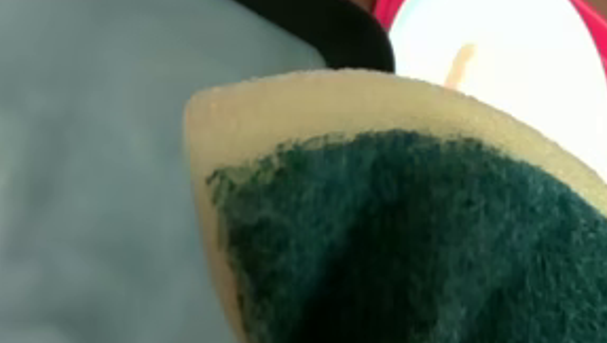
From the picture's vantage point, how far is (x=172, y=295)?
0.283 m

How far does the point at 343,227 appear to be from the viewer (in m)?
0.079

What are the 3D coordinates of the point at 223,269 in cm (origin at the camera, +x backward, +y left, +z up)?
(-8.1, 0.9, -1.1)

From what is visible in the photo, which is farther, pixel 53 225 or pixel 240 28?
pixel 240 28

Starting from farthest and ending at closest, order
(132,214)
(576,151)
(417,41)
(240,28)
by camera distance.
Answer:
(576,151) > (417,41) > (240,28) > (132,214)

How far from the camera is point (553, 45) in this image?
396 mm

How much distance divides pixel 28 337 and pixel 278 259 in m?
0.205

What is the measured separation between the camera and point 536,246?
80 millimetres

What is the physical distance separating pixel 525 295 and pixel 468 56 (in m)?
0.304

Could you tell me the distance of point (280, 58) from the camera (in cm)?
31.2

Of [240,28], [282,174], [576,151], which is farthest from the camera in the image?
[576,151]

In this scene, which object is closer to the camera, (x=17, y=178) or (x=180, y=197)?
(x=17, y=178)

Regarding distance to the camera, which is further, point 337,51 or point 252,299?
point 337,51

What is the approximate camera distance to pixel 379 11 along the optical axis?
1.087 feet

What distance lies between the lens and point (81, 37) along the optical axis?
26.8 cm

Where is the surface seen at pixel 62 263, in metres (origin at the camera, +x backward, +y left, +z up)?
(-0.262, 0.086, -0.033)

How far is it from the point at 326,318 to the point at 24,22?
0.712 feet

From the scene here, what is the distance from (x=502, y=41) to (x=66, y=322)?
266mm

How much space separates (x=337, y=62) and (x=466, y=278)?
0.247 m

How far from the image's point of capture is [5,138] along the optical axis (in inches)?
9.98

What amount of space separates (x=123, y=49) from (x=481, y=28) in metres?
0.197

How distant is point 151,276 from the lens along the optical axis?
0.278m

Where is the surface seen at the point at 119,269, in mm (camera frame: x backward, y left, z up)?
(-272, 68, -37)
